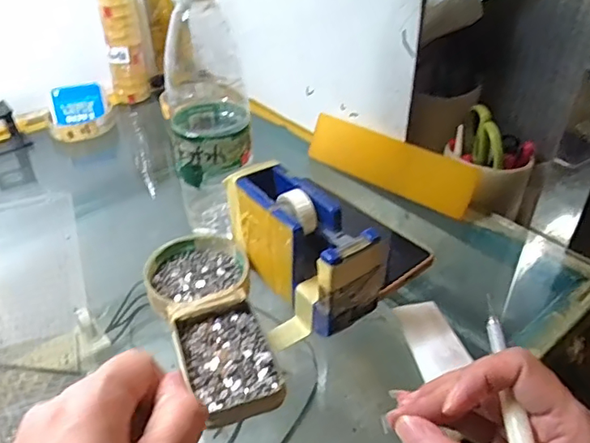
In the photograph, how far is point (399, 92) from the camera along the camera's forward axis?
507 millimetres

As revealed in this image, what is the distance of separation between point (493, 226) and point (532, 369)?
27.5 centimetres

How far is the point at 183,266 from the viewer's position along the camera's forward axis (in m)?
0.437

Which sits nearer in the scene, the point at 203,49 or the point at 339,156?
the point at 339,156

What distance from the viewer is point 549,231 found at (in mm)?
487

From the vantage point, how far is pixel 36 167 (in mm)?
665

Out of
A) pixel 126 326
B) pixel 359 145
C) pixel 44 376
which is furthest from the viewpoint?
pixel 126 326

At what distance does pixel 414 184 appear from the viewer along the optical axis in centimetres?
51.9

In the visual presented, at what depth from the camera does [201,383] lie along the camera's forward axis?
1.127ft

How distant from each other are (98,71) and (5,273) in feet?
1.564

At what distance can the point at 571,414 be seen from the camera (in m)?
0.233

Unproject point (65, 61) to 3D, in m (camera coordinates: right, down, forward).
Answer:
(-0.370, -0.258, 0.826)

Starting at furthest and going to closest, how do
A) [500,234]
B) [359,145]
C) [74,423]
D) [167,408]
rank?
[359,145], [500,234], [167,408], [74,423]

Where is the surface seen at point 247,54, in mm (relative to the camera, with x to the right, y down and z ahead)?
(-63, -220, 690)

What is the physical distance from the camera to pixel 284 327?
0.394m

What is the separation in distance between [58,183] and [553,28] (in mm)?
604

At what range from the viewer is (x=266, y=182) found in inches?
16.68

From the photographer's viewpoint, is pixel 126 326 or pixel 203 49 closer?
pixel 126 326

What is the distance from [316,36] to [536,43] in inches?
8.60

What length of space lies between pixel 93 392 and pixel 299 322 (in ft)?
0.716

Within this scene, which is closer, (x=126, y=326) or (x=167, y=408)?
(x=167, y=408)

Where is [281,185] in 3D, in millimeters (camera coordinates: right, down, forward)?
(-11, -29, 426)
